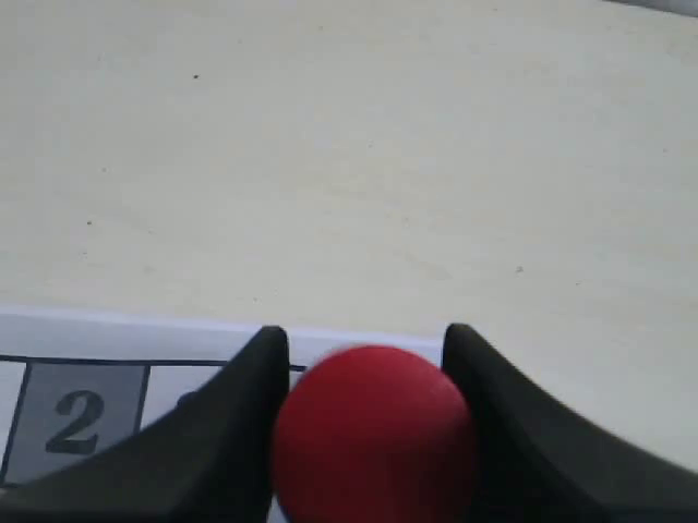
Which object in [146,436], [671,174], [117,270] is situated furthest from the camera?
[671,174]

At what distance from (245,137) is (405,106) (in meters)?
0.081

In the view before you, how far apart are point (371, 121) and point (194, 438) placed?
216mm

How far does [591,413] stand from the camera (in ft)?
0.768

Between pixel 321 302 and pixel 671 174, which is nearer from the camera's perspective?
pixel 321 302

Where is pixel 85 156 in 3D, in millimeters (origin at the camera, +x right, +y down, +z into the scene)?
(-118, -38, 243)

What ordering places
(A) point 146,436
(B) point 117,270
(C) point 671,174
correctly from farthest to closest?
(C) point 671,174
(B) point 117,270
(A) point 146,436

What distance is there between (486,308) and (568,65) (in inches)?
5.72

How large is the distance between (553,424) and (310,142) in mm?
203

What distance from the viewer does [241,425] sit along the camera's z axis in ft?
0.252

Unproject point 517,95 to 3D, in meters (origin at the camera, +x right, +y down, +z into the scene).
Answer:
(0.088, -0.076, 0.282)

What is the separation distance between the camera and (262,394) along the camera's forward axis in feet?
0.300

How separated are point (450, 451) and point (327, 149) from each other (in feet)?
0.615

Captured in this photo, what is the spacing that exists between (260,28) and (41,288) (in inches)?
6.31

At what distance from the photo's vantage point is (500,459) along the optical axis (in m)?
0.079

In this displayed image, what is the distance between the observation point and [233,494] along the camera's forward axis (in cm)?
7.1

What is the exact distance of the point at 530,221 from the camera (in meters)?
0.259

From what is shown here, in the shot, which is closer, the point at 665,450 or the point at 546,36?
the point at 665,450

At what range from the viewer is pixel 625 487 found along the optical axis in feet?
0.189

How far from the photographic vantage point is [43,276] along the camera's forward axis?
22.5 centimetres

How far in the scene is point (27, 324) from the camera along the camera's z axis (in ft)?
0.716

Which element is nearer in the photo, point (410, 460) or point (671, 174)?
point (410, 460)

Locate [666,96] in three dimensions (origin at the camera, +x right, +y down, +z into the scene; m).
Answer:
(0.172, -0.078, 0.293)
